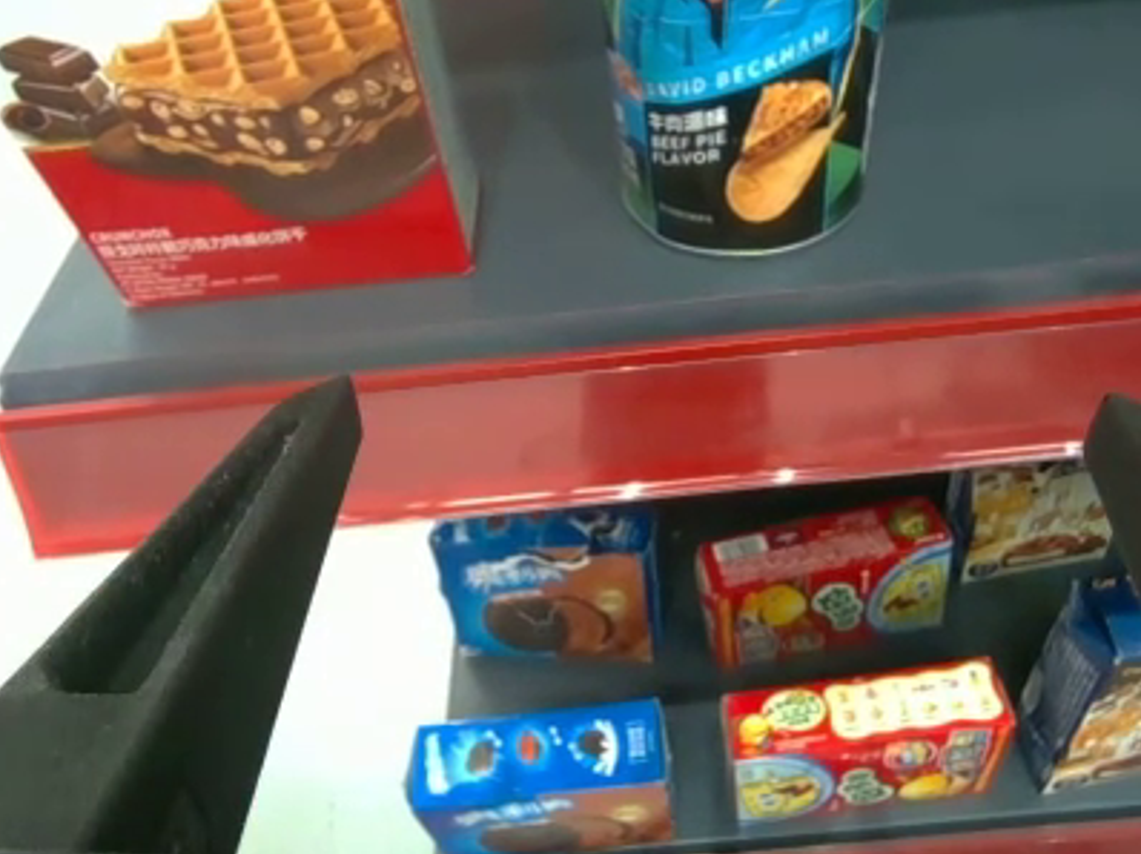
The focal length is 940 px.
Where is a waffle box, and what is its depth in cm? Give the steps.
Position in the image: (881, 737)
Opposite edges: (731, 761), (1012, 721)
Size in the image = sqrt((1012 - 731)^2 + (761 - 721)^2) = 284 px
Actual size ≈ 14.6 cm
Depth = focal length * actual size / size in the image = 940 * 14.6 / 284 = 48.3 cm
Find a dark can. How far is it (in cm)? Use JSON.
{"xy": [746, 21], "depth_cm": 19.8}
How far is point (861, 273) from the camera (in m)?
0.24
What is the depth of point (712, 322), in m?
0.23
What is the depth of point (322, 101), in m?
0.21
